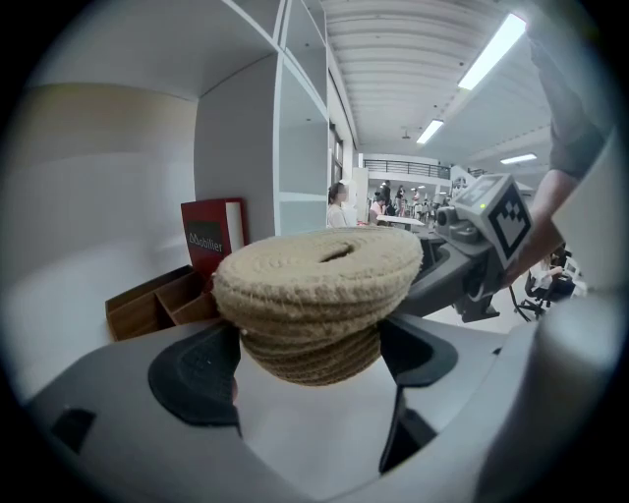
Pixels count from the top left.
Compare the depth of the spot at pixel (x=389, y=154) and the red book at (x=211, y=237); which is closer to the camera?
red book at (x=211, y=237)
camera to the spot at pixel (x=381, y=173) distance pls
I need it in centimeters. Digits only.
385.1
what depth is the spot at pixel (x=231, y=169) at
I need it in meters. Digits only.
0.210
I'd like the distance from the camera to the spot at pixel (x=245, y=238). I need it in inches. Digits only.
9.3
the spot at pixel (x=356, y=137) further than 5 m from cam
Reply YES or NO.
NO
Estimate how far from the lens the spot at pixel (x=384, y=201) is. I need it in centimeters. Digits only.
344.4
